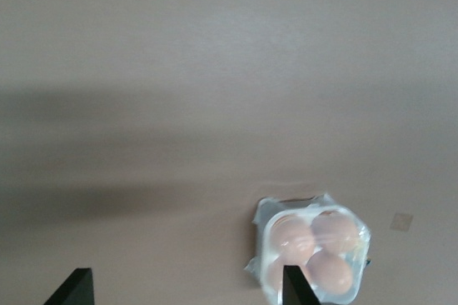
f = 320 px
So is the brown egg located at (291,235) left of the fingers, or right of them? right
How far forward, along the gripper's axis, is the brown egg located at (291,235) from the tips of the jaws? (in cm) 14
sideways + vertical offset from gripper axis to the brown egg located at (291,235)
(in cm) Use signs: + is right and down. [9, 3]
